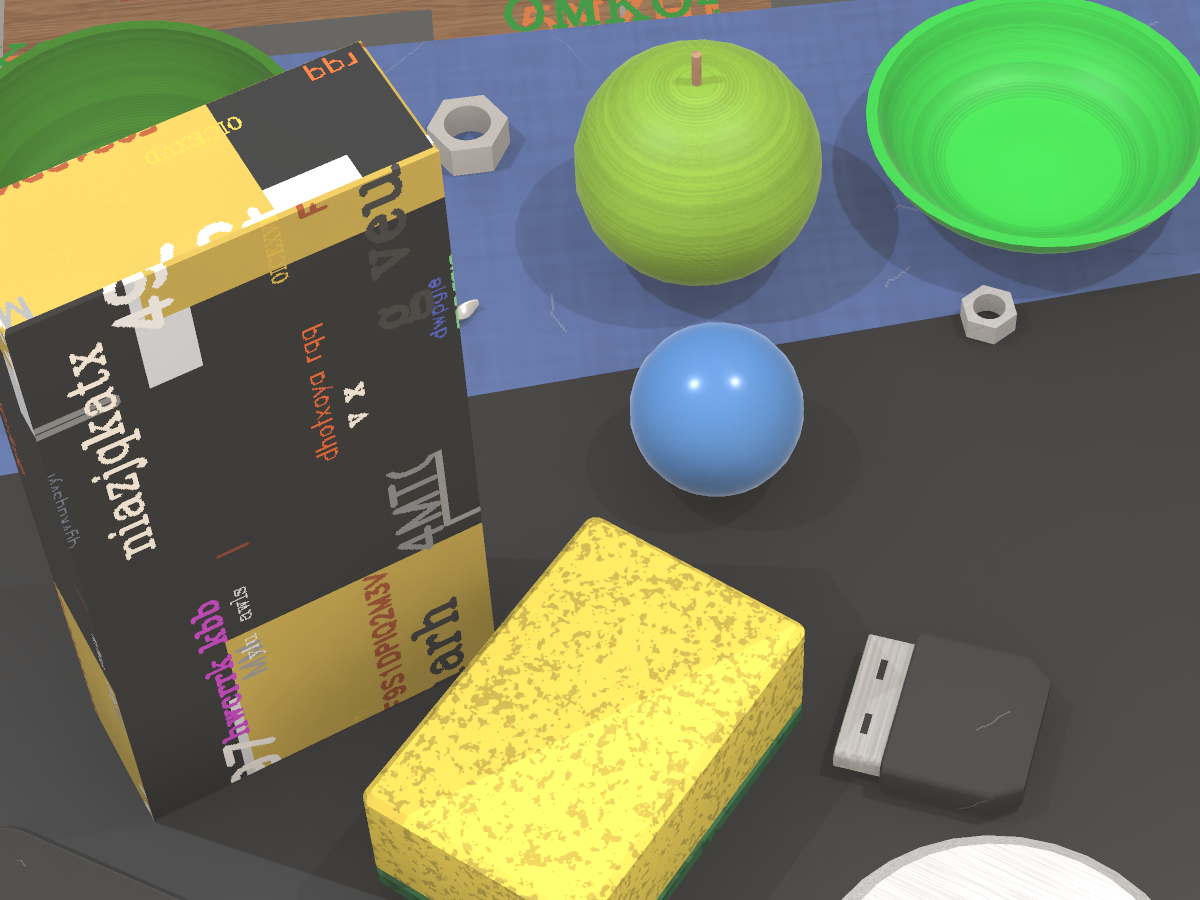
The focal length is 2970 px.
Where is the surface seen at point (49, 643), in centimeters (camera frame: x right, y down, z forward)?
(-13.4, 4.7, 72.0)

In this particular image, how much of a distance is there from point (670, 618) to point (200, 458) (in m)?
0.126

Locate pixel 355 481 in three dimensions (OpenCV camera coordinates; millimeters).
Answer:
(-52, 7, 633)

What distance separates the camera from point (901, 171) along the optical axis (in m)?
0.783

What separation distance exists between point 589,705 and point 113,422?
0.137 m

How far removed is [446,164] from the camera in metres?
0.807

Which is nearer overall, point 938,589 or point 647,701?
point 647,701

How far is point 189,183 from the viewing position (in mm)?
567

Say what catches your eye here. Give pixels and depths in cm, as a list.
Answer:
- nut [988,303]: 77.0 cm
- sponge [591,735]: 65.5 cm

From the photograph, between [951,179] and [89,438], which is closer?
[89,438]

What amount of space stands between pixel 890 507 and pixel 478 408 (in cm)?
10.9

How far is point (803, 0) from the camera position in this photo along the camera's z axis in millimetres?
1708

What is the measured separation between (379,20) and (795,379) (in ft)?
3.377

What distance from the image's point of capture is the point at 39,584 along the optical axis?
0.731m

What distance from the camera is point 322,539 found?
0.643 m

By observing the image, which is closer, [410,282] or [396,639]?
[410,282]

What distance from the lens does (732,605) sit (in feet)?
2.212

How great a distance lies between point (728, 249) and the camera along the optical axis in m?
0.748
